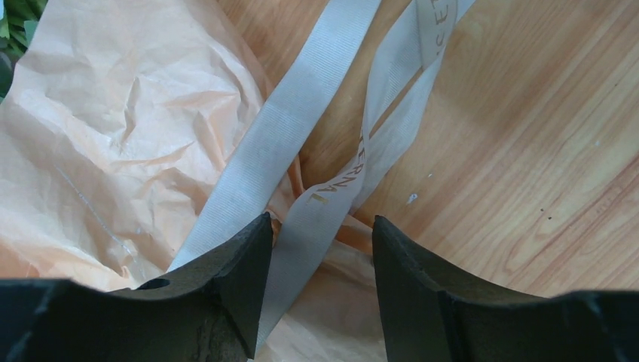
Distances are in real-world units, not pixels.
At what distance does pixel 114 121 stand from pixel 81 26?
1.67 inches

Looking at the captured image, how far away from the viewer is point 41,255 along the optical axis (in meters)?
0.142

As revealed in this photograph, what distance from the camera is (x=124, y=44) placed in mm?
141

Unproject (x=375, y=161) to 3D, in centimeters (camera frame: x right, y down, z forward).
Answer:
(2.7, -1.3, 17.7)

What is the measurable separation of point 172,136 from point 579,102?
0.196 meters

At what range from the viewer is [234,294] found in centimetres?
8.2

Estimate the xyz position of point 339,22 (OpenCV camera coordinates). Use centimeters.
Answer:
(0.7, -7.7, 15.5)

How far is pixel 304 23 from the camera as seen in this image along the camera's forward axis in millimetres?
182

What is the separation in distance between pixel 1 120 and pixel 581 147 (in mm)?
257

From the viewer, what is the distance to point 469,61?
16.5cm

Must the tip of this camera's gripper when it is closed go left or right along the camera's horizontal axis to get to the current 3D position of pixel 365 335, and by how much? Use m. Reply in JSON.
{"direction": "right", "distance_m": 0.021}

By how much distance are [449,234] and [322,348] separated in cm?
8.9

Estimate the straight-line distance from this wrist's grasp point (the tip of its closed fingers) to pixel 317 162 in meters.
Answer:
0.051

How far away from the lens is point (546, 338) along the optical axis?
0.039 m

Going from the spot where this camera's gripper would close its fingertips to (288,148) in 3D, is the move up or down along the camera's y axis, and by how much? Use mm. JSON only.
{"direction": "up", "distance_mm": 34}

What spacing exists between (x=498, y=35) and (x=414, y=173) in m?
0.080

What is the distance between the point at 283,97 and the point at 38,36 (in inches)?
4.08

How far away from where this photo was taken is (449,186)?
0.175 meters

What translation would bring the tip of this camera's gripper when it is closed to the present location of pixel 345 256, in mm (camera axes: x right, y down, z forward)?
(12, 20, 17)

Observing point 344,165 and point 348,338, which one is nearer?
point 348,338

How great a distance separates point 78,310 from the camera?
0.113ft

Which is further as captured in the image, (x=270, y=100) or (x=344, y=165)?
(x=344, y=165)

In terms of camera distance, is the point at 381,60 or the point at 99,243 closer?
the point at 99,243

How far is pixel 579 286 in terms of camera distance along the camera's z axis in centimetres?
16.6

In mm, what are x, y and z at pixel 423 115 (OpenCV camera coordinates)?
(52, -37, 173)
